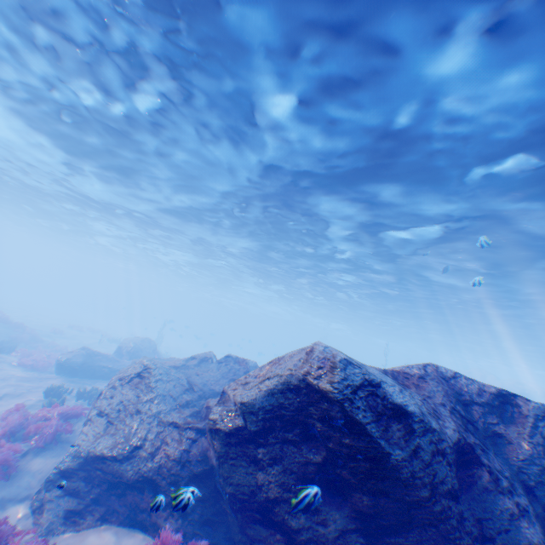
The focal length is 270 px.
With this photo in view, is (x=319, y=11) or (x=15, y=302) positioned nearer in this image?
(x=319, y=11)

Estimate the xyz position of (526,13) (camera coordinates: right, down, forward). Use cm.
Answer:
(514, -524, 551)

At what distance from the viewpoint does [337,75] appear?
25.4 feet

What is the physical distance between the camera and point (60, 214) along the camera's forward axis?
32000mm

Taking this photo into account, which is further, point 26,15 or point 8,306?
point 8,306

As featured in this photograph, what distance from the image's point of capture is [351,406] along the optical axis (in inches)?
152

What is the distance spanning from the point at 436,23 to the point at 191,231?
71.4 ft

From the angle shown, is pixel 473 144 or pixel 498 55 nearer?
pixel 498 55

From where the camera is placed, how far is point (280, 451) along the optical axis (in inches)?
190

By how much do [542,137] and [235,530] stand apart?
41.6 feet

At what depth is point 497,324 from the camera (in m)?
26.0

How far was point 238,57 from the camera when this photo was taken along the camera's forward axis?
8.04 m

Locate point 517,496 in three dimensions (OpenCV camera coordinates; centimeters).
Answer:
(368, 336, 410)

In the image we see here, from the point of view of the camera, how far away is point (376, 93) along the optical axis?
7.92m

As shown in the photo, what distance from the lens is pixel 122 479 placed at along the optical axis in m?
6.41

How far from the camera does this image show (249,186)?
14.7m

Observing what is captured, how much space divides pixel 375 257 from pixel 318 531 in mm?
16853

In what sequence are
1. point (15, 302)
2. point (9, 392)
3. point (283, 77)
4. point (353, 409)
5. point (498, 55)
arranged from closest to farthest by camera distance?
point (353, 409)
point (498, 55)
point (283, 77)
point (9, 392)
point (15, 302)

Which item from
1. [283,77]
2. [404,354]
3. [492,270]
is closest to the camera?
[283,77]

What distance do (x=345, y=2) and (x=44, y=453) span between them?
48.0 feet

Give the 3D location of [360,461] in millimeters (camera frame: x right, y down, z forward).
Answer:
(1316, 2830, 4070)

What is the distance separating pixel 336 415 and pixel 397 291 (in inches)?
914

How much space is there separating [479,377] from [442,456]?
43399mm
